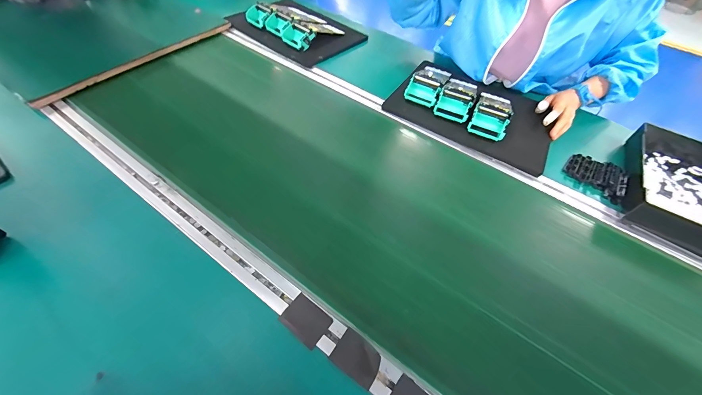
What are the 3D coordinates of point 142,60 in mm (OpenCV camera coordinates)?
(-496, -324, 701)

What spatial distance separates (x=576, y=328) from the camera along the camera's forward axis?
1.631 feet

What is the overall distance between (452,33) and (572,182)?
43.3 cm

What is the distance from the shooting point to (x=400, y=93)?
2.181 ft

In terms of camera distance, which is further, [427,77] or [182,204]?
[427,77]

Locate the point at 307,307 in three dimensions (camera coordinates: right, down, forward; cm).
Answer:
(-5.9, 14.7, 39.5)

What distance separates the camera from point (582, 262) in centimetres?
54.1

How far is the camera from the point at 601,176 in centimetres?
55.8

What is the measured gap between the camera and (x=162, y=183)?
1.642 ft

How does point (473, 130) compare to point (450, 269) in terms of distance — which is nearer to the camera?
point (473, 130)

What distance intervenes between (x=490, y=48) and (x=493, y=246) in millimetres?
438

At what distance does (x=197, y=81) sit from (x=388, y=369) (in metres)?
0.67

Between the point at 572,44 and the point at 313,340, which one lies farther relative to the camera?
the point at 572,44

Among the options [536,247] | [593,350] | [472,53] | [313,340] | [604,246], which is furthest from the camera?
[472,53]

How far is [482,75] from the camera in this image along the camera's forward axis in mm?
715

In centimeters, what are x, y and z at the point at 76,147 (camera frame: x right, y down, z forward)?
(-54.6, -9.9, 58.7)

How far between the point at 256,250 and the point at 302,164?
12.82 inches

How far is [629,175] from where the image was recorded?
0.55 m

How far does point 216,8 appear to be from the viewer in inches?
39.03

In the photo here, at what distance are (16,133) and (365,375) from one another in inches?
31.29

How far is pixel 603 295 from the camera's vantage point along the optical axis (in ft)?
1.63

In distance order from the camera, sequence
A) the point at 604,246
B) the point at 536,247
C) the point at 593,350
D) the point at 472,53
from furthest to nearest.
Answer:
the point at 472,53, the point at 536,247, the point at 604,246, the point at 593,350

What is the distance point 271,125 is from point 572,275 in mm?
654
